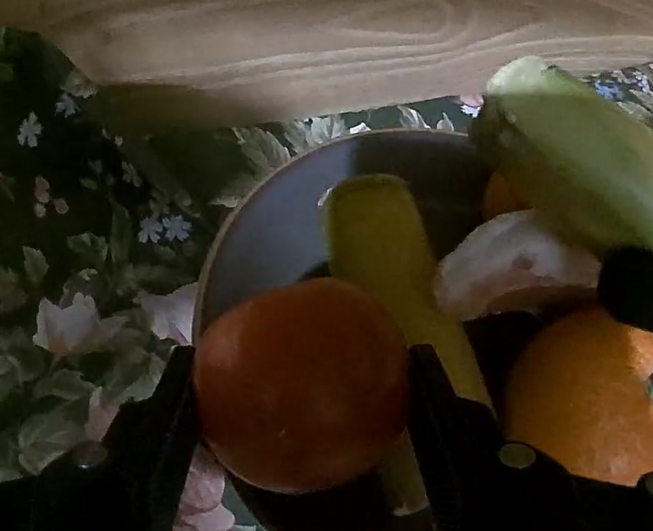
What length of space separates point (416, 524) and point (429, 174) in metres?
0.14

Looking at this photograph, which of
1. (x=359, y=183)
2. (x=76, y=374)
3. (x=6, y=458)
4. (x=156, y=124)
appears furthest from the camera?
(x=156, y=124)

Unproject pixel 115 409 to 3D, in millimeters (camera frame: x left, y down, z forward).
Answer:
(66, 47, 146)

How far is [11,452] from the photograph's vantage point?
127mm

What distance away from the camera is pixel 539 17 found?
10.48 inches

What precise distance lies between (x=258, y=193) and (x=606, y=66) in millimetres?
310

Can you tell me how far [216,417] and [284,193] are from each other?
0.11m

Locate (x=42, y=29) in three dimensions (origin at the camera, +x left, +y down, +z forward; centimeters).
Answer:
(11.4, -9.4, 16.5)

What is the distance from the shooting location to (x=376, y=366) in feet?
0.33

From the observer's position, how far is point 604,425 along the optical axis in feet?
0.38

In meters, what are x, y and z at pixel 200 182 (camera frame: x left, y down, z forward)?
(0.053, -0.035, 0.205)

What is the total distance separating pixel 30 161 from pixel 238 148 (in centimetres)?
9.6

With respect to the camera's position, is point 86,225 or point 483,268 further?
point 86,225

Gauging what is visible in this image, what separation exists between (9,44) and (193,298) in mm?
111

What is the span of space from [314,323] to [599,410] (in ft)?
0.27

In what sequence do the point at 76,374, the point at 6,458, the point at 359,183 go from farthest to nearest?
the point at 359,183, the point at 76,374, the point at 6,458

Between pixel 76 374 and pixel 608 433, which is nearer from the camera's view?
pixel 608 433

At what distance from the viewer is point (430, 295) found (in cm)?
14.9

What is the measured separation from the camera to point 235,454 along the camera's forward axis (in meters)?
0.10

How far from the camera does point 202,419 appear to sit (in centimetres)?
10.0

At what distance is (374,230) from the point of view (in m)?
0.16

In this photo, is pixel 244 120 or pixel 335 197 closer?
pixel 335 197

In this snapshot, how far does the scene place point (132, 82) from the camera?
204 millimetres
